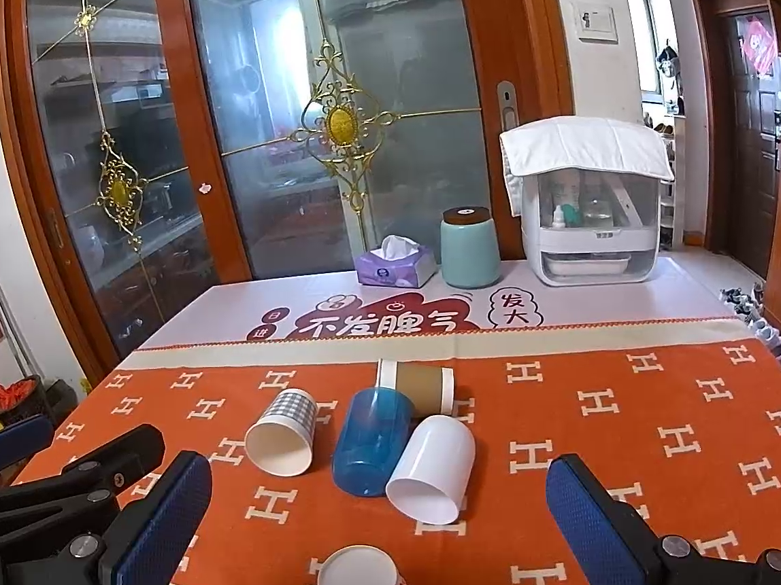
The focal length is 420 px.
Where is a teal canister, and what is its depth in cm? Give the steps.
Location: (468, 232)
Opposite edges: (469, 206), (471, 288)
Apparent size = sqrt((471 - 469)^2 + (288 - 206)^2) = 82 px
Actual size ≈ 15.4 cm
Distance = focal length * actual size / apparent size = 420 * 15.4 / 82 = 78.9 cm
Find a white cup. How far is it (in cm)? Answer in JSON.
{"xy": [426, 486], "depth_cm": 33.6}
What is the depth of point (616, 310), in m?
0.619
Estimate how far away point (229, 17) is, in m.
0.706
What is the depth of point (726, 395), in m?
0.395
